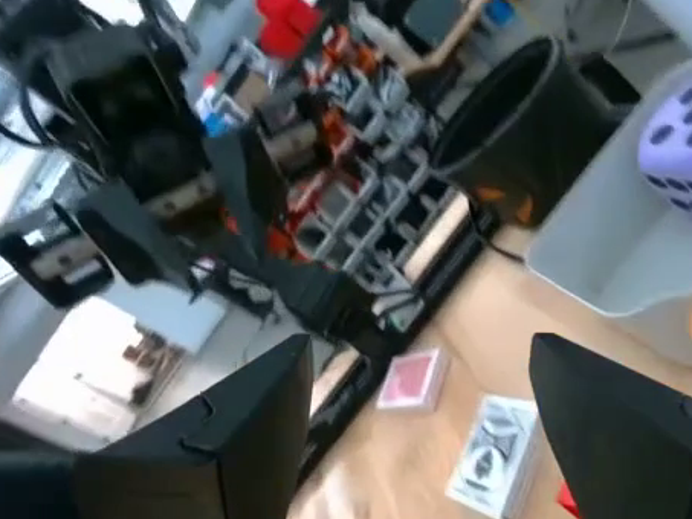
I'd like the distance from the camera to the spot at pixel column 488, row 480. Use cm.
36.8 centimetres.
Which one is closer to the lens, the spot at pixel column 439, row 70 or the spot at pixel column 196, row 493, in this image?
The spot at pixel column 196, row 493.
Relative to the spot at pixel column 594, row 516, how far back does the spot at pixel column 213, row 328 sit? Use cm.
495.8 centimetres.
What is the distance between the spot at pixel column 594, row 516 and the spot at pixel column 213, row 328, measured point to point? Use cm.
518.6 centimetres.
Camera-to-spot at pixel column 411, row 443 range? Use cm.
51.1 centimetres.
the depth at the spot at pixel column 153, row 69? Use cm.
25.6 centimetres.
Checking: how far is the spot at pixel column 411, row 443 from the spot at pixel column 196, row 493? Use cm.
49.5 centimetres.
